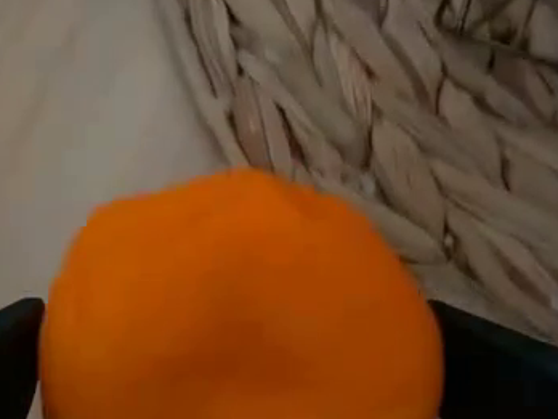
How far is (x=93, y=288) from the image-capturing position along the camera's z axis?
0.243 ft

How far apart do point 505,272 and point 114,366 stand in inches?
4.08

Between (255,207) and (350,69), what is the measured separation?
0.260ft

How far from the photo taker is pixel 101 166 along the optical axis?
5.29 inches

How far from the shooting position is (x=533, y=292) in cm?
13.7

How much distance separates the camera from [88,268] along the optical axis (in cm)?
7.7

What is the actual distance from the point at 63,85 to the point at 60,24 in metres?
0.020

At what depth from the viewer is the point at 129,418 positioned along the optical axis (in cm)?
6.8

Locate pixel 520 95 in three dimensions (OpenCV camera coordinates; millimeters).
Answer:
(62, -30, 149)

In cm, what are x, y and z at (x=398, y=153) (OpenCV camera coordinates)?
(3.0, -1.4, 14.1)

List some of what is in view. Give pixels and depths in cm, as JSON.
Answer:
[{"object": "orange", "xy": [236, 344], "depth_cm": 7.2}, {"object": "woven mat", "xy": [400, 135], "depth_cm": 14.3}]

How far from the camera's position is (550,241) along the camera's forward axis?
140mm

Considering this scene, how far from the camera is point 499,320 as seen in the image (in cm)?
13.5

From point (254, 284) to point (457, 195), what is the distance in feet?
0.273

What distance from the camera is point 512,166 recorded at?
0.144 m

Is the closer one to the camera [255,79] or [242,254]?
[242,254]

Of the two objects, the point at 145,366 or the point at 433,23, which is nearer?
the point at 145,366
